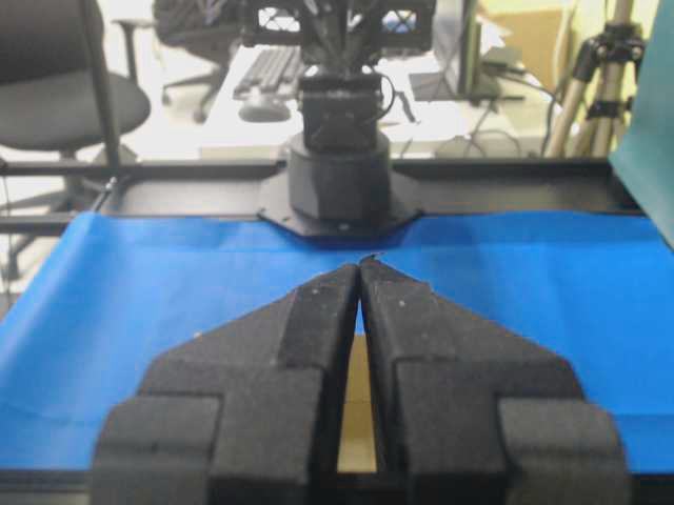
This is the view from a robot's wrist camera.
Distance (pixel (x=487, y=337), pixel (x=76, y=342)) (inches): 17.5
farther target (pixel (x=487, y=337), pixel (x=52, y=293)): pixel (x=52, y=293)
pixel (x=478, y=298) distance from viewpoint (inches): 19.9
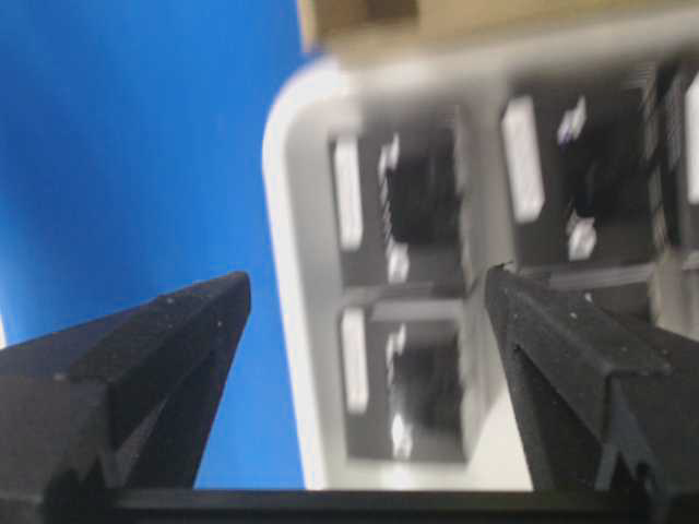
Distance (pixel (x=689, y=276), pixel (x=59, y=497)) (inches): 8.7
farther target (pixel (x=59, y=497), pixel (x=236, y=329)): pixel (x=236, y=329)
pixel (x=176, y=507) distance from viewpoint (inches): 3.2
